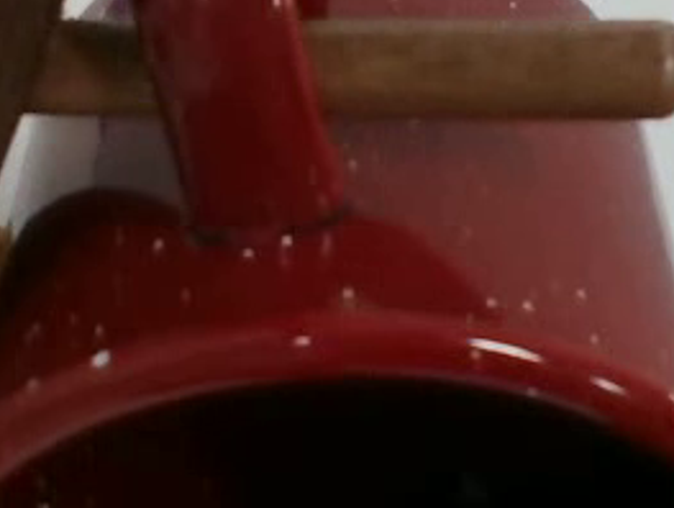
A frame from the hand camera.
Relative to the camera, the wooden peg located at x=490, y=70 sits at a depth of 14 cm.
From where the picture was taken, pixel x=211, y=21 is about 13 cm away.
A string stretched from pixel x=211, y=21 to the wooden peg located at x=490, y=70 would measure 3 cm.
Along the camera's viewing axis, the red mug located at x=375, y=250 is 13 cm out.
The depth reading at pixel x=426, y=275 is 13 cm.
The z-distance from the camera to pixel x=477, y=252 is 14 cm.
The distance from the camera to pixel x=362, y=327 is 12 cm.
